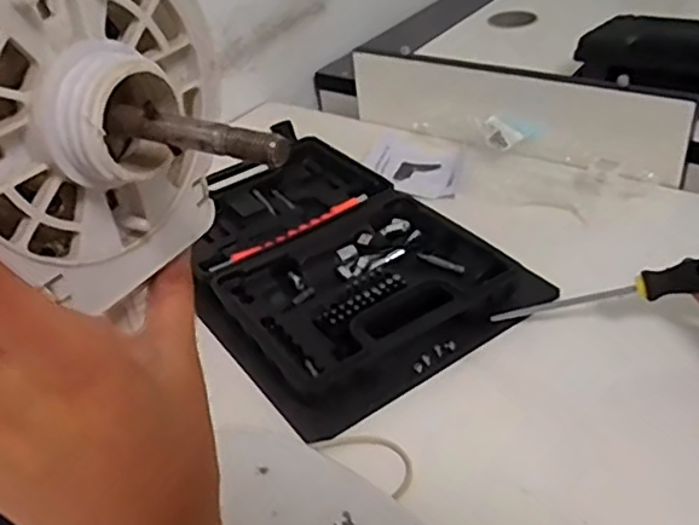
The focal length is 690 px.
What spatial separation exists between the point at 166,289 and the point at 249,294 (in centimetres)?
34.0

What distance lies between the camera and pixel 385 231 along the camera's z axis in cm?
63.6

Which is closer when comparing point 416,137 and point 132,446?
point 132,446

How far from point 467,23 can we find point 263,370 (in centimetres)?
77.3

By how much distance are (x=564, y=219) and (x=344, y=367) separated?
0.990 ft

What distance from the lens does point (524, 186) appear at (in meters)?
0.705

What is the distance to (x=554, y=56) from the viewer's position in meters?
1.112

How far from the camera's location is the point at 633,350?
1.729ft

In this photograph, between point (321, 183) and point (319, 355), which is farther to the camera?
point (321, 183)

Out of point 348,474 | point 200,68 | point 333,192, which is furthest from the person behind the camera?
point 333,192

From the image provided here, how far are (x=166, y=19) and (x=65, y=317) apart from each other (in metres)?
0.096

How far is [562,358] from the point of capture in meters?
0.532

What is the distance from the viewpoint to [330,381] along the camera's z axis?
48.5 centimetres

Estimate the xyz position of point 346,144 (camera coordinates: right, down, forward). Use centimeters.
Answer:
(-0.4, -15.5, 90.7)

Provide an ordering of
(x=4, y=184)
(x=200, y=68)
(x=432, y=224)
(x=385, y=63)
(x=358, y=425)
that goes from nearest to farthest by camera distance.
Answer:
(x=4, y=184), (x=200, y=68), (x=358, y=425), (x=432, y=224), (x=385, y=63)

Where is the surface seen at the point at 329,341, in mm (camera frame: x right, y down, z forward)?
(-15, 60, 522)

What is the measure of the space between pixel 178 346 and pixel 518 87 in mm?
593

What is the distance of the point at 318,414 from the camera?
489 mm

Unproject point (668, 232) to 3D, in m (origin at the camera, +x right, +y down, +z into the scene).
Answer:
(0.296, -0.027, 0.641)

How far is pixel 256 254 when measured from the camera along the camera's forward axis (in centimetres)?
61.9

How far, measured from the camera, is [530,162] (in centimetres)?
74.9

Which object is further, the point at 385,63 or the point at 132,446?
the point at 385,63
